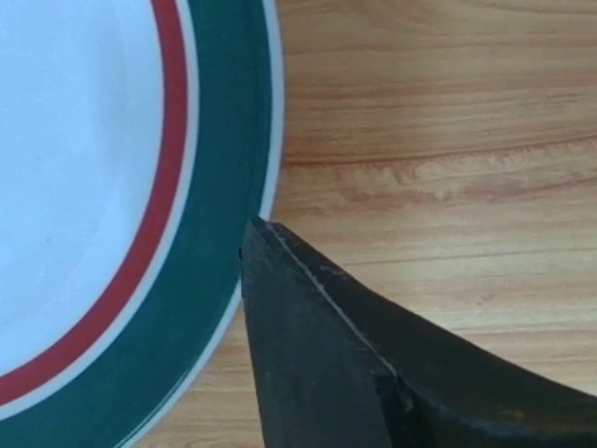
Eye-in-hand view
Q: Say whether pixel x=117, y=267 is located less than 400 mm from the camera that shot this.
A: Yes
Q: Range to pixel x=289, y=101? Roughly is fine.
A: 208 mm
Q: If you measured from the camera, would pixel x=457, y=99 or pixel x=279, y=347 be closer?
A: Pixel x=279, y=347
